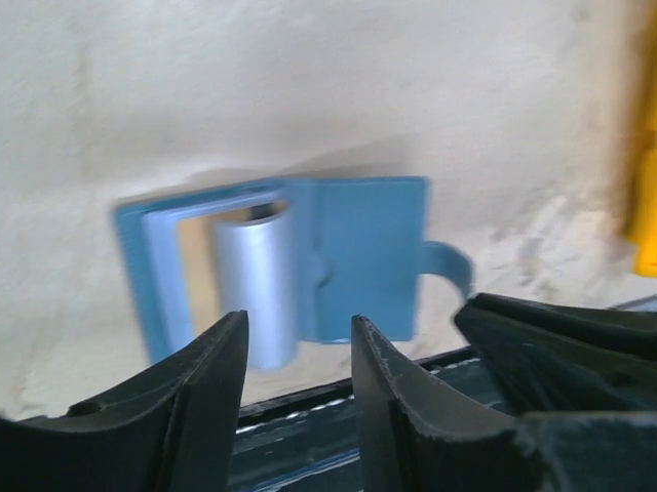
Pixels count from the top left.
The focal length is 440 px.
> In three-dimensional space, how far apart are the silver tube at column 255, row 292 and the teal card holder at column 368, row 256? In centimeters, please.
6.6 centimeters.
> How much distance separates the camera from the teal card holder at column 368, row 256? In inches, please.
9.7 inches.
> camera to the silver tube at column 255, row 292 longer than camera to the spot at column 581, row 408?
Yes.
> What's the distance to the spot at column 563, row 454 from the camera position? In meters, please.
0.031 meters.
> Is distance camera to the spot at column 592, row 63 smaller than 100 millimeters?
No.
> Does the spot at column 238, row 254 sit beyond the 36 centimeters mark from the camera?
No.
